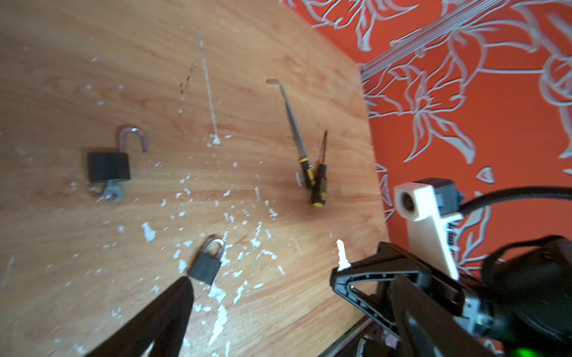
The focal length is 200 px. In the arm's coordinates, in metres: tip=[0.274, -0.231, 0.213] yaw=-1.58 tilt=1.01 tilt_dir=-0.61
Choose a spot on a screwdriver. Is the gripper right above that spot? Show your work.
Screwdriver: pixel (319, 185)
Spot straight below the gripper: (172, 259)
Error right in the picture ≈ 0.245 m
Error up in the picture ≈ 0.119 m
Picture right, in the arm's axes = (cos(yaw), sin(yaw)) = (cos(-1.58), sin(-1.58)) = (-0.009, -1.000)
Picture up, in the arm's axes = (-sin(yaw), cos(yaw)) = (1.000, -0.009)
Move = error right · picture right + error up · picture up = 0.245 · (-0.009, -1.000) + 0.119 · (1.000, -0.009) = (0.117, -0.246) m
New position = tip + move = (0.274, -0.231) + (0.117, -0.246) = (0.391, -0.477) m
Length of the move = √(0.117² + (-0.246)²) = 0.272 m
Lined up (within 0.02 m)? 0.272 ≥ 0.02, so no
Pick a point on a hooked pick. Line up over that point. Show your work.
Hooked pick: pixel (294, 129)
Spot straight below the gripper: (172, 259)
Error right in the picture ≈ 0.193 m
Error up in the picture ≈ 0.227 m
Picture right, in the arm's axes = (cos(yaw), sin(yaw)) = (cos(-1.58), sin(-1.58)) = (-0.009, -1.000)
Picture up, in the arm's axes = (-sin(yaw), cos(yaw)) = (1.000, -0.009)
Move = error right · picture right + error up · picture up = 0.193 · (-0.009, -1.000) + 0.227 · (1.000, -0.009) = (0.225, -0.195) m
New position = tip + move = (0.274, -0.231) + (0.225, -0.195) = (0.499, -0.426) m
Length of the move = √(0.225² + (-0.195)²) = 0.298 m
Lined up before moving (within 0.02 m)? 0.298 ≥ 0.02, so no
